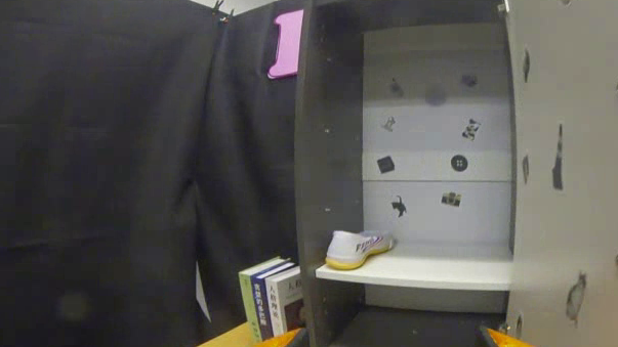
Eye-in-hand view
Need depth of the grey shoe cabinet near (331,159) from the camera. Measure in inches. ~24.8 inches.
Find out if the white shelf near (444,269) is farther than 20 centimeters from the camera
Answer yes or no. Yes.
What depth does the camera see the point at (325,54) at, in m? ~0.613 meters.
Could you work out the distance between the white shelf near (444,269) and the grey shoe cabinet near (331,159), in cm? ~30.7 centimeters.
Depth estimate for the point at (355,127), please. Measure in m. ~0.747 meters.
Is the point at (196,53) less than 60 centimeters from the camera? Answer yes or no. No.
